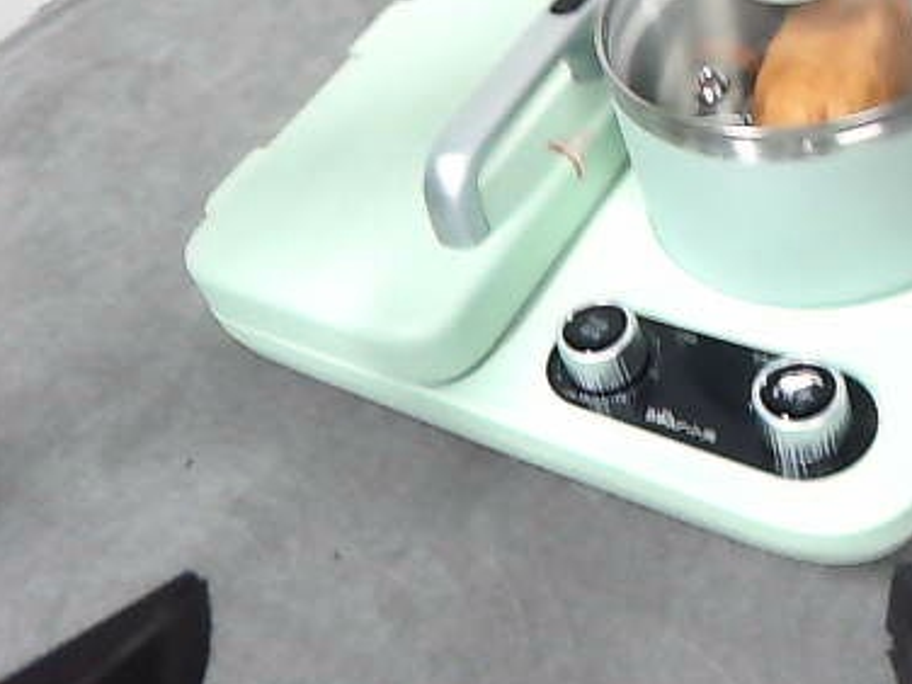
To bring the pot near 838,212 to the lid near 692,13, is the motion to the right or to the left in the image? Left.
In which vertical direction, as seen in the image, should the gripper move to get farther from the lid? Down.
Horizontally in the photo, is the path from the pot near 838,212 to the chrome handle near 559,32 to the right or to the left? Left.
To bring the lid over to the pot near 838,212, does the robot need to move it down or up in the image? Down.
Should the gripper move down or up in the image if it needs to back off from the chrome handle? Down.
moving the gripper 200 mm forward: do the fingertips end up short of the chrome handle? Yes.
